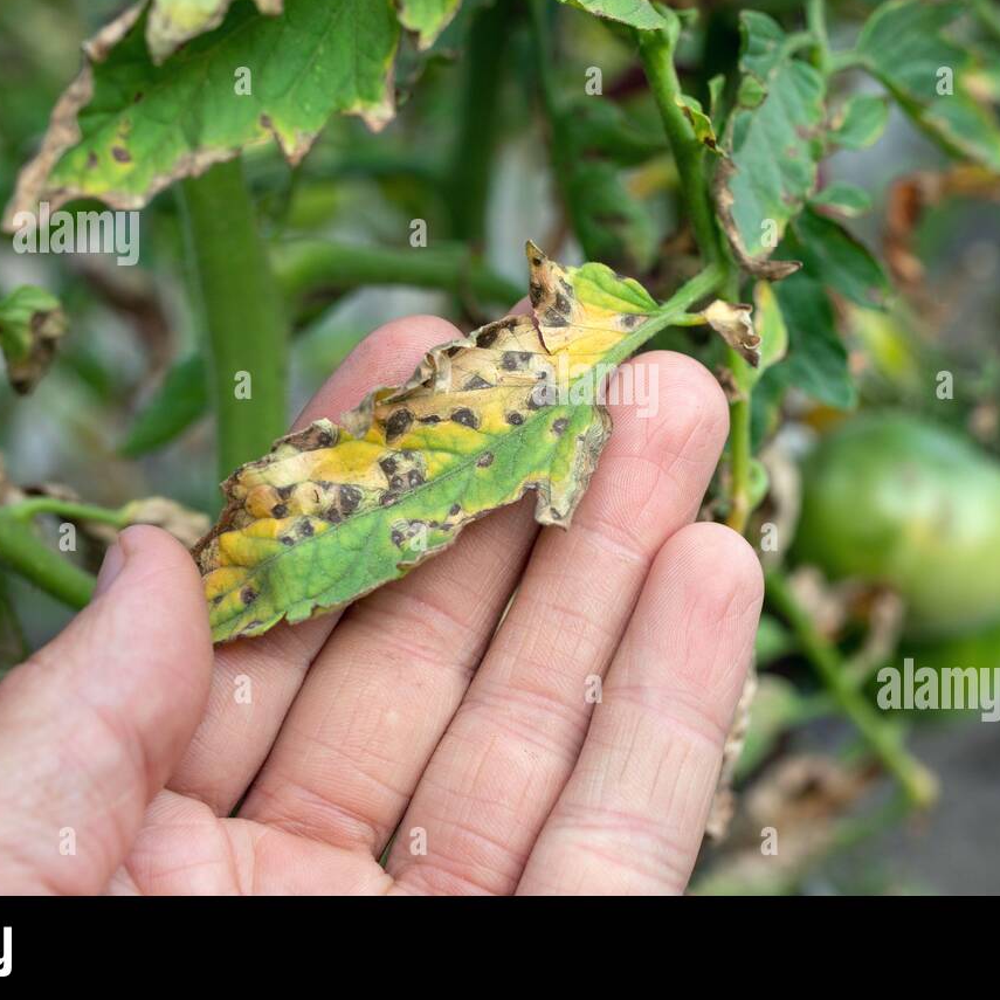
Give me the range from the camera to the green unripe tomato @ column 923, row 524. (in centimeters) ~51.5 cm
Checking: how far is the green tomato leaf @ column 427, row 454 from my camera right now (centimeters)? ~33.7 cm
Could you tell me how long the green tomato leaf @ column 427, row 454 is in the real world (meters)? ~0.081 m
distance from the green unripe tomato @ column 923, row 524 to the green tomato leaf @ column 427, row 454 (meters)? ~0.205 m
